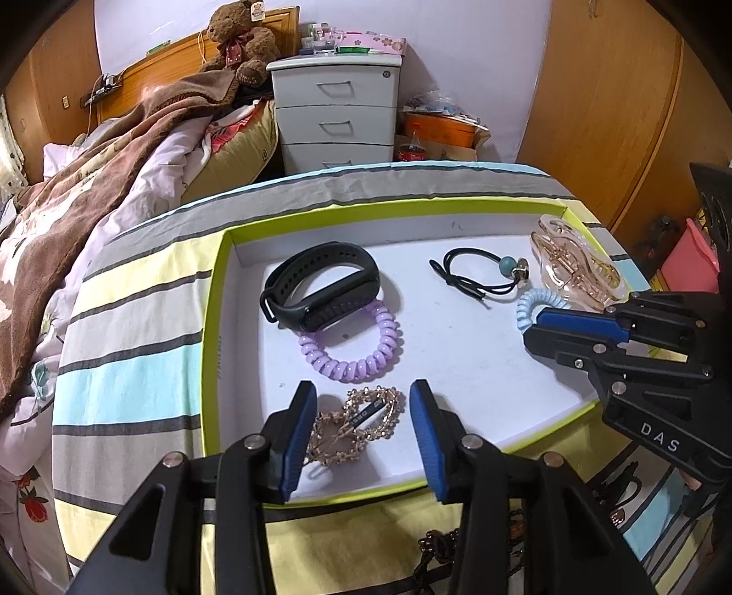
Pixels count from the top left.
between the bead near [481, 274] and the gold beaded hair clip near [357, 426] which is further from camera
the bead
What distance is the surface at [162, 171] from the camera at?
0.405 m
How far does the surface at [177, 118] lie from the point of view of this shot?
0.478 m
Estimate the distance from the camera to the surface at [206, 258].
0.187 m
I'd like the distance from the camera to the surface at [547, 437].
0.117 m
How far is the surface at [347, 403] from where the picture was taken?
0.125 m
